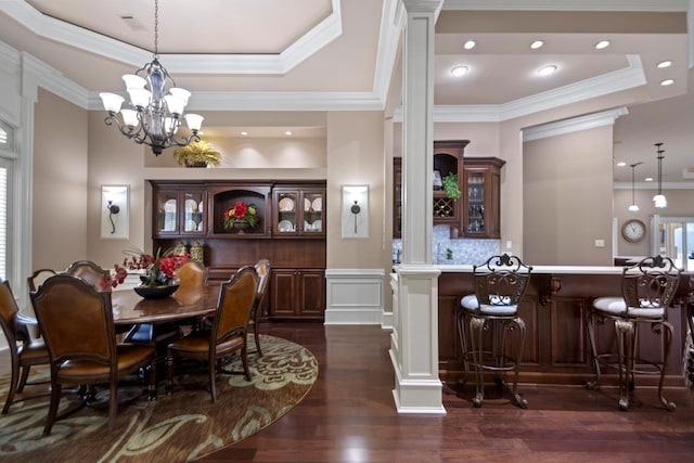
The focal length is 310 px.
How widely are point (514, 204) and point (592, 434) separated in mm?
3330

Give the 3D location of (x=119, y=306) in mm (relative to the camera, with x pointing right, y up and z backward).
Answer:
(-1913, -630, -2637)

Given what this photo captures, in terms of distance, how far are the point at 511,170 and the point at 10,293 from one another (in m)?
5.85

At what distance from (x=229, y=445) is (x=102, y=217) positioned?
4.22 meters

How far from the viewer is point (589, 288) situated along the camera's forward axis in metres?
2.81

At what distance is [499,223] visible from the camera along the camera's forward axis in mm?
4812

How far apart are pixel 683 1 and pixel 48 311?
17.6ft

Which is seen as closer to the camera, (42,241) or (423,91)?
(423,91)

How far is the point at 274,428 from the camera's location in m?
2.19

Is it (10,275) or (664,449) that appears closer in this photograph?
(664,449)

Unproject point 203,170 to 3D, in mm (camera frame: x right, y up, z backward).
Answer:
(-2171, 917, -4730)

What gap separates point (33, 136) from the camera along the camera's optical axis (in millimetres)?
3914

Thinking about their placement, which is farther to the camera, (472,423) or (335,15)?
(335,15)

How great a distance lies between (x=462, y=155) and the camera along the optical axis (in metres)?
4.59

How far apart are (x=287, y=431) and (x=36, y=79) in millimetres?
5089

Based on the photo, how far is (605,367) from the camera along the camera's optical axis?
2.81 m

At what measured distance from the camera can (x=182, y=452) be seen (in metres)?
1.94

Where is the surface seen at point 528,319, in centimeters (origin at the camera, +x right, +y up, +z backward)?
(165, -80, -285)

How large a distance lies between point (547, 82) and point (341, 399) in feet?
15.1

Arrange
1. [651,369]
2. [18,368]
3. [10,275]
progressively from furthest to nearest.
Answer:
[10,275], [651,369], [18,368]

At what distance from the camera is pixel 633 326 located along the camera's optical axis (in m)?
2.45

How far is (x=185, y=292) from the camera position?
10.6 feet

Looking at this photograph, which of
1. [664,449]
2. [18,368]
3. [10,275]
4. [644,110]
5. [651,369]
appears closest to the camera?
[664,449]
